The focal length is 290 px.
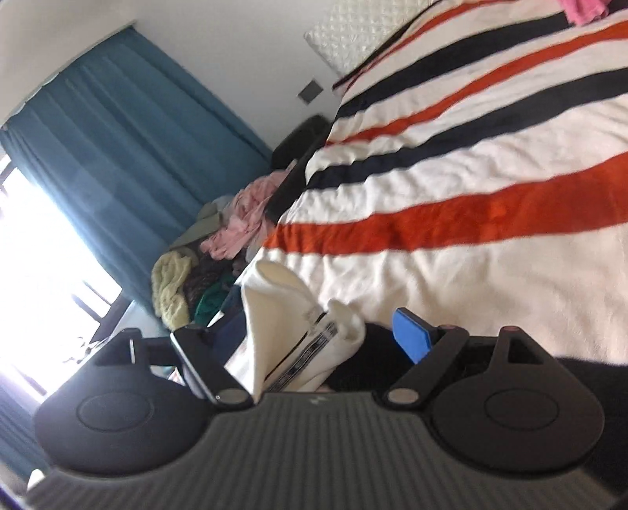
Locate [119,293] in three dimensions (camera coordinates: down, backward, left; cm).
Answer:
(31.3, -156.2, 131.7)

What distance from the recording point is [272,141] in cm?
204.4

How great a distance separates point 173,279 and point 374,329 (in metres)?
1.378

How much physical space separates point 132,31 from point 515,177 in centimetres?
271.3

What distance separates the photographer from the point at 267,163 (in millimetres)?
2093

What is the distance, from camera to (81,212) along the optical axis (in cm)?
133.0

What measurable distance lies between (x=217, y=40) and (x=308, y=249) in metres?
1.650

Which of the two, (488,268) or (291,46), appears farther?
(291,46)

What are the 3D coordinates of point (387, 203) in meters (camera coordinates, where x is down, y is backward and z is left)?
(-0.071, -0.475, -0.112)

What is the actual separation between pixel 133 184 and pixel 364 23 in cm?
157.3

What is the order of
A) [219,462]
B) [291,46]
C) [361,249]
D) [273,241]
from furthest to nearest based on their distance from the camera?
[291,46], [273,241], [361,249], [219,462]

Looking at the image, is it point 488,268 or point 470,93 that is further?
point 470,93

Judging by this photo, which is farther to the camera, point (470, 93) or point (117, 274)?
point (117, 274)

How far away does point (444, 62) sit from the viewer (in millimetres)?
599

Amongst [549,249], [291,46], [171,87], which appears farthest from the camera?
[171,87]

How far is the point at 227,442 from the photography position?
4.3 centimetres

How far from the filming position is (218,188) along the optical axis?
185.7cm

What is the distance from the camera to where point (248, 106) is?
72.25 inches

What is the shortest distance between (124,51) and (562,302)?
2.650 m

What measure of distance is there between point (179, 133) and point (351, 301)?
189.8cm

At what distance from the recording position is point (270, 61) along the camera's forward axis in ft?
4.619

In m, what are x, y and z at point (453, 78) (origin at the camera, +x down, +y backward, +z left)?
(-0.406, -0.570, -0.322)

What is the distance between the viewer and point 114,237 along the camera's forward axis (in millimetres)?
1435
